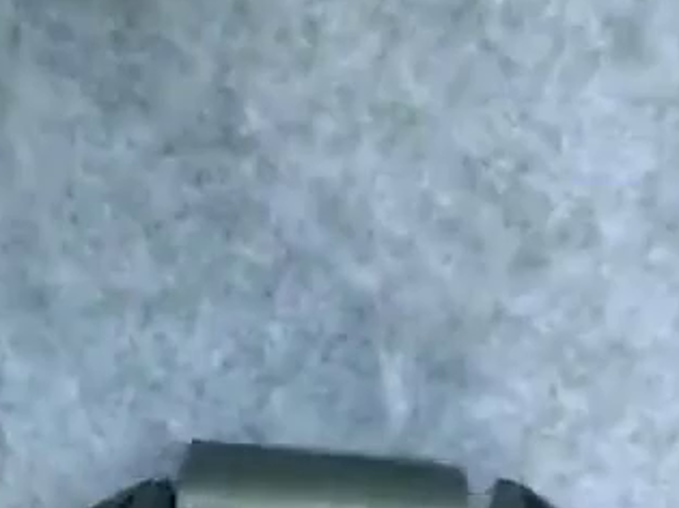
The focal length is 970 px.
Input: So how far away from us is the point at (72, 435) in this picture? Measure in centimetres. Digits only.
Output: 12.6
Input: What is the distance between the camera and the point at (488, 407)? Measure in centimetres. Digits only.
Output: 12.7
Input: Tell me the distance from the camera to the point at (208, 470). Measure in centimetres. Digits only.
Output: 11.3
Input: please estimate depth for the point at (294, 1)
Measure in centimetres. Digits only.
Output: 11.5
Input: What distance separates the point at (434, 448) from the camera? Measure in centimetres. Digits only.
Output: 12.8
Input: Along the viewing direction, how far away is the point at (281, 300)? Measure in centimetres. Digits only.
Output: 12.3
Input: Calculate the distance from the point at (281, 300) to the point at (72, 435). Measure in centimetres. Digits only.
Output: 3.3
